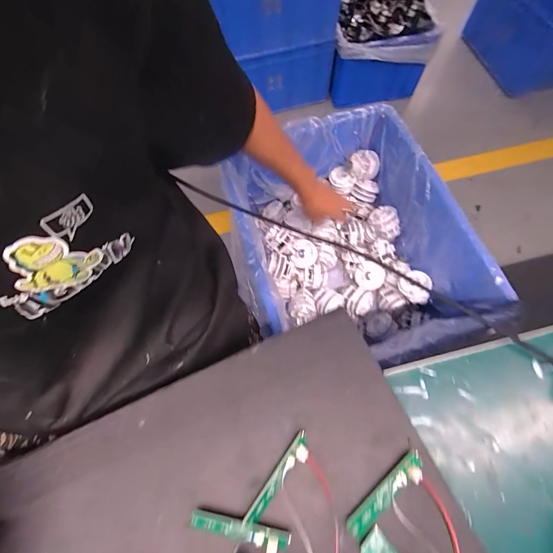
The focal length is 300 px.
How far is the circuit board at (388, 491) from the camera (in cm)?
25.1
